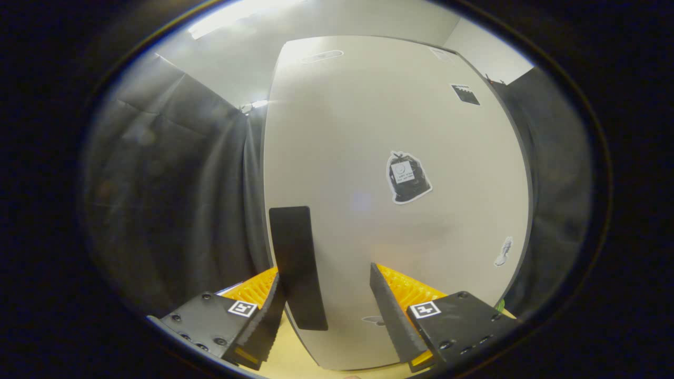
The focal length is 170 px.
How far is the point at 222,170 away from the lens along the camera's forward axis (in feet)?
2.409

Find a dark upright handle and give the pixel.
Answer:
(297,266)

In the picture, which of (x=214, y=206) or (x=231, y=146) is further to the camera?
(x=231, y=146)

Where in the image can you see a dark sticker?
(408, 177)

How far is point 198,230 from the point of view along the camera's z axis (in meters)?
0.548

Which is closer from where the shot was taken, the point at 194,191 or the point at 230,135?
the point at 194,191

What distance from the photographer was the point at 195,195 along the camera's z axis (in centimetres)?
56.6

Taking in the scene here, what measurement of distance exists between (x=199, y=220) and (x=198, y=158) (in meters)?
0.332

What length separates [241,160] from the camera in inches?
34.69

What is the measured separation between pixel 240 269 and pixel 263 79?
2012 mm

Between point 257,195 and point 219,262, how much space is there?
444 mm

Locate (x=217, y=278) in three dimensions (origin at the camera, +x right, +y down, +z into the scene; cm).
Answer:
(-57.5, 43.7, 55.2)

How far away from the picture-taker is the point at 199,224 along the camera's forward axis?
0.562 meters

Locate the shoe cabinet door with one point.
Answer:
[389,131]

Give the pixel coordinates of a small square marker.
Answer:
[465, 95]

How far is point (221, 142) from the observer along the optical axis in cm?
73.4

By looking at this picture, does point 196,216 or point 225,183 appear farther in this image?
point 225,183

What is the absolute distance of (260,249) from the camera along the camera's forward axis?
2.496ft

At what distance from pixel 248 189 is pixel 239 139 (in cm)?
37.7

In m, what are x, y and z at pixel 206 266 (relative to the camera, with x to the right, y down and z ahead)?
(-0.603, 0.358, 0.532)

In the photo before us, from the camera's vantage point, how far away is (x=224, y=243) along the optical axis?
654 millimetres
